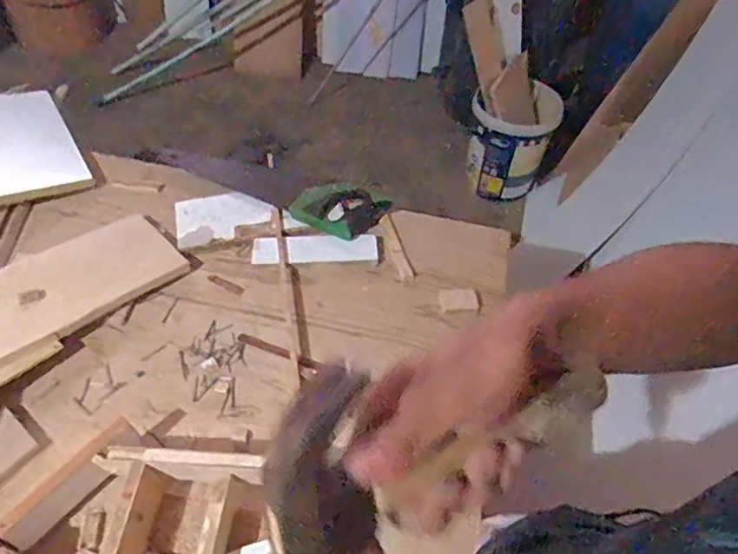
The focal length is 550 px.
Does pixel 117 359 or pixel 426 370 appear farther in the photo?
pixel 117 359

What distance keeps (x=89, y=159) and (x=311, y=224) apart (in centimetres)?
48.2

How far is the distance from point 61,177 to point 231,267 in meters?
0.399

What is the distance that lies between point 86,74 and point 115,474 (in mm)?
2054

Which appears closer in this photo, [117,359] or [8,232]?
[117,359]

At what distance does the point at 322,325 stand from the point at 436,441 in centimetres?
58.3

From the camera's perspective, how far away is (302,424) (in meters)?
0.253

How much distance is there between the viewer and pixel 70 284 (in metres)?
0.830

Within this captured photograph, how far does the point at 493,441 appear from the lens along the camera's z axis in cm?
28.7

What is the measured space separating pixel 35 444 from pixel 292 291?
0.402 m

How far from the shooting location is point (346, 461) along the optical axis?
0.255 metres

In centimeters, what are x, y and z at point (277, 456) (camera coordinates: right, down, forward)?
(-4.1, 8.0, 24.6)

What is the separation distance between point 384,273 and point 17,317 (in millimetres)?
550

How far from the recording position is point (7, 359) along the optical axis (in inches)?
29.70

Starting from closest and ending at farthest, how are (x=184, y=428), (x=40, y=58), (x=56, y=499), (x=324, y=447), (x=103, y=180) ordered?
(x=324, y=447)
(x=56, y=499)
(x=184, y=428)
(x=103, y=180)
(x=40, y=58)

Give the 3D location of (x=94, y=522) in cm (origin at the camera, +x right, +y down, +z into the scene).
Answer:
(-32.8, 29.3, 65.8)

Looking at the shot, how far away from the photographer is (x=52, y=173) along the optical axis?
1.028 metres

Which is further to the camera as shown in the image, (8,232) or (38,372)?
(8,232)

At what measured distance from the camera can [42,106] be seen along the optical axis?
3.795ft

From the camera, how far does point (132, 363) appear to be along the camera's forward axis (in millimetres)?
805

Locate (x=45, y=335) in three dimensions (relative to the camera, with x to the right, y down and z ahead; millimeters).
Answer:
(-461, 83, 785)

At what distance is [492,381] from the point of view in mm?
288

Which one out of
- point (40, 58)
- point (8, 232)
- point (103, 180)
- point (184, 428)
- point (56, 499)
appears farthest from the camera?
point (40, 58)
